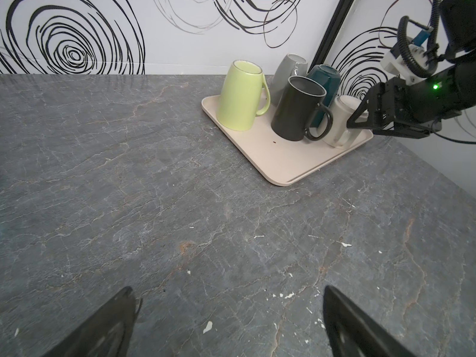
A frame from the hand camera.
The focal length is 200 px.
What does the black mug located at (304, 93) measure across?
From the image, the width of the black mug located at (304, 93) is estimated at 10.8 cm.
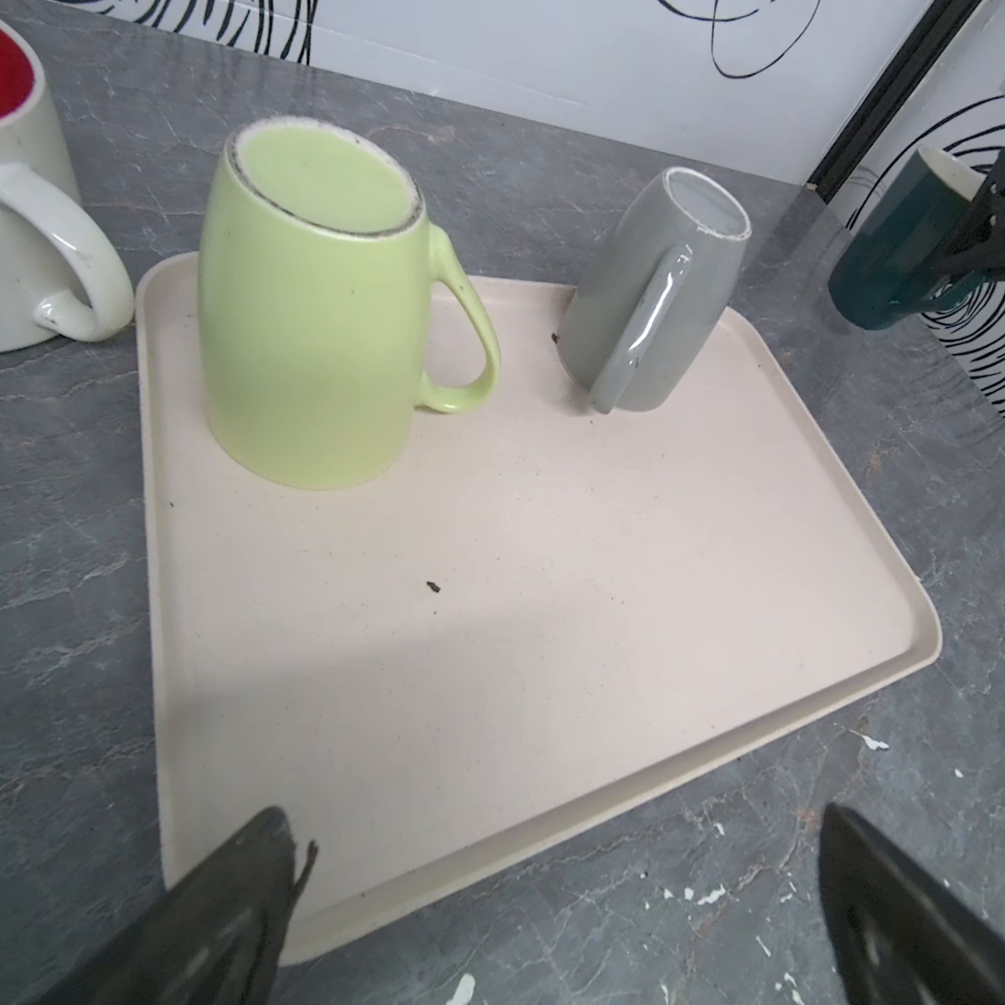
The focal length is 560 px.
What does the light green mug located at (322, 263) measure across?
From the image, the width of the light green mug located at (322, 263) is estimated at 9.5 cm.
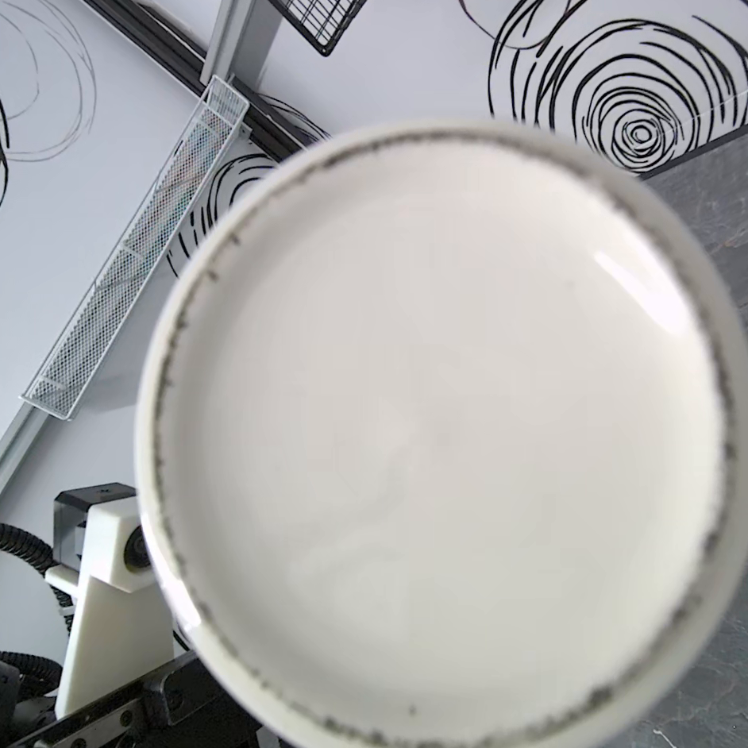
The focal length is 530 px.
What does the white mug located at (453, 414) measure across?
From the image, the width of the white mug located at (453, 414) is estimated at 6.9 cm.
